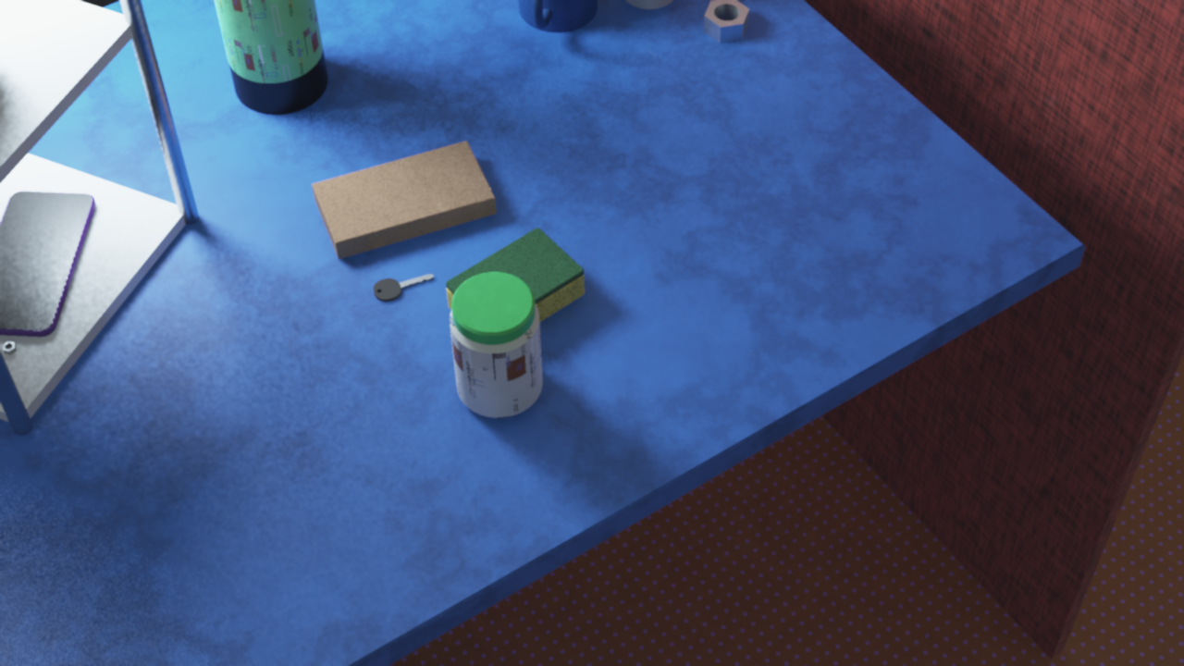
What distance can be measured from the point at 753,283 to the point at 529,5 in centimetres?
38.6

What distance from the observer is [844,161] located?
1.59 metres

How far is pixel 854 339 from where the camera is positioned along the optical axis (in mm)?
1464

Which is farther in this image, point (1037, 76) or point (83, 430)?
point (1037, 76)

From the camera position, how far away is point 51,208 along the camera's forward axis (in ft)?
5.04

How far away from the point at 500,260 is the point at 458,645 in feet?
3.20

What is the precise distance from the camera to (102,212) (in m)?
1.54

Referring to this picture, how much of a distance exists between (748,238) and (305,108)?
436 mm

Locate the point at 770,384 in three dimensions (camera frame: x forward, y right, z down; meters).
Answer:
(1.435, 0.145, 0.042)

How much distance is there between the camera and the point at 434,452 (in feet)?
4.58

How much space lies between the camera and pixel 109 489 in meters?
1.38

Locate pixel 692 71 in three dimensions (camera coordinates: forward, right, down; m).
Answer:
(1.670, 0.095, -0.247)

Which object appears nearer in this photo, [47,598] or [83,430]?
[47,598]

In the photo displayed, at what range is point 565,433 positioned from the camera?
4.613 feet

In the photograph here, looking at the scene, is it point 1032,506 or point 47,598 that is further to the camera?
point 1032,506

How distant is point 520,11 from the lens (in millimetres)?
1719

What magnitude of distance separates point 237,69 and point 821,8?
0.77 meters
